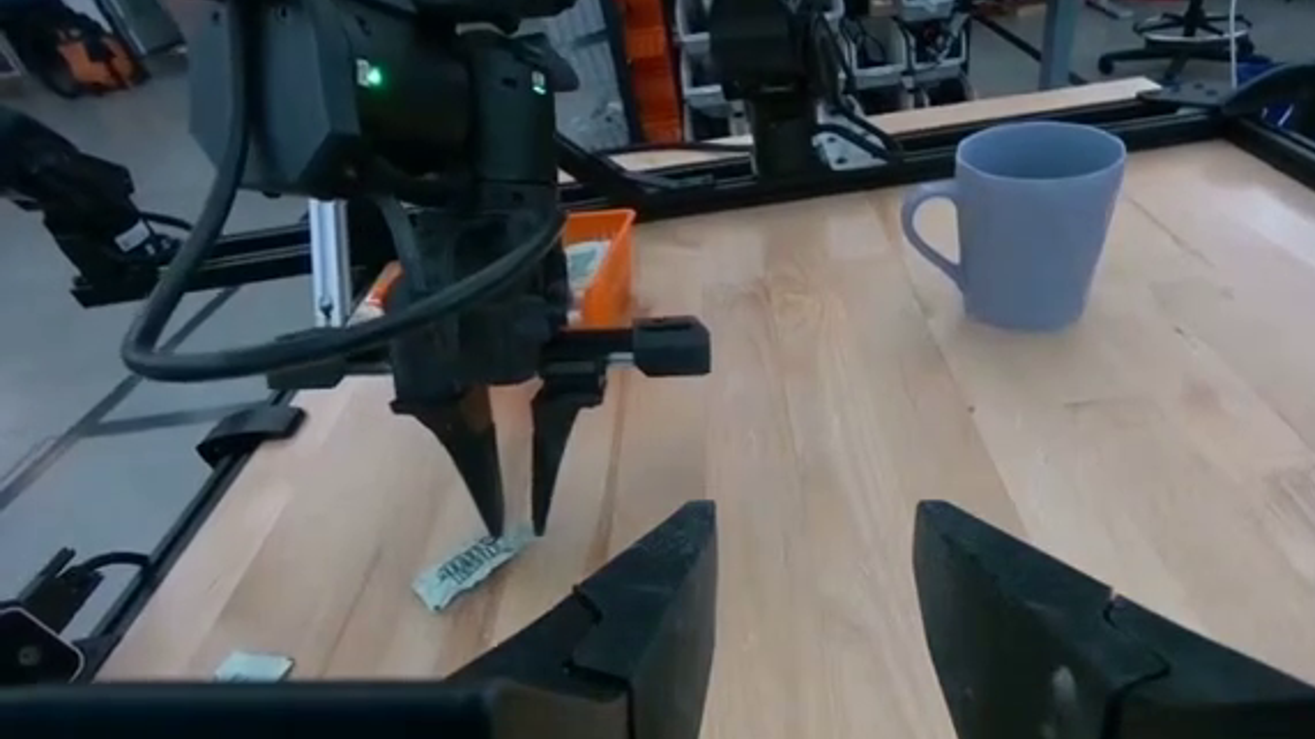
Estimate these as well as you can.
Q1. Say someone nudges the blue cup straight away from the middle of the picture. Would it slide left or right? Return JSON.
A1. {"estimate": "right"}

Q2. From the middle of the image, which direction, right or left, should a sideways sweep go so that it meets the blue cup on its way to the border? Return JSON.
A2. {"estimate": "right"}

